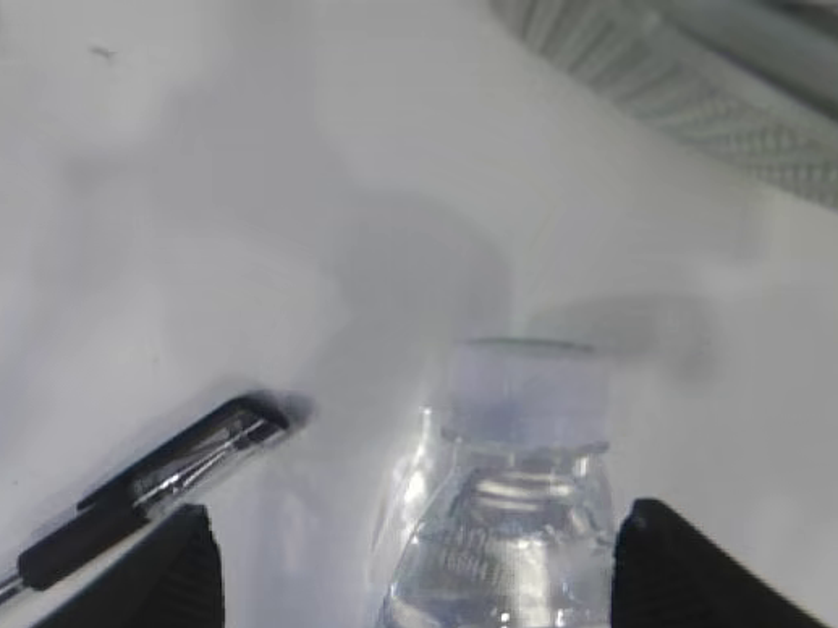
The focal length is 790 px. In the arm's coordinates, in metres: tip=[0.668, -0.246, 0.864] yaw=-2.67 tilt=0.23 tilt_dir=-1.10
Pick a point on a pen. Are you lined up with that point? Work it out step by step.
Pen: pixel (248, 424)
Where the gripper would land: (410, 409)
Error right in the picture ≈ -0.037 m
Error up in the picture ≈ -0.001 m
Picture right, in the arm's axes = (cos(yaw), sin(yaw)) = (cos(-2.67), sin(-2.67)) = (-0.891, -0.454)
Picture up, in the arm's axes = (-sin(yaw), cos(yaw)) = (0.454, -0.891)
Move = error right × picture right + error up × picture up = -0.037 × (-0.891, -0.454) + (-0.001) × (0.454, -0.891) = (0.033, 0.018) m
Target = tip + move = (0.668, -0.246) + (0.033, 0.018) = (0.701, -0.228) m
Length of the move = √(0.033² + 0.018²) = 0.038 m
Lined up (within 0.02 m)? 0.038 ≥ 0.02, so no
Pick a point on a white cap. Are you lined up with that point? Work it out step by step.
White cap: pixel (513, 392)
Where the gripper would land: (410, 409)
Error right in the picture ≈ 0.019 m
Error up in the picture ≈ 0.013 m
Picture right, in the arm's axes = (cos(yaw), sin(yaw)) = (cos(-2.67), sin(-2.67)) = (-0.891, -0.454)
Picture up, in the arm's axes = (-sin(yaw), cos(yaw)) = (0.454, -0.891)
Move = error right × picture right + error up × picture up = 0.019 × (-0.891, -0.454) + 0.013 × (0.454, -0.891) = (-0.011, -0.020) m
Target = tip + move = (0.668, -0.246) + (-0.011, -0.020) = (0.657, -0.266) m
Length of the move = √((-0.011)² + (-0.020)²) = 0.023 m
Lined up (within 0.02 m)? 0.023 ≥ 0.02, so no
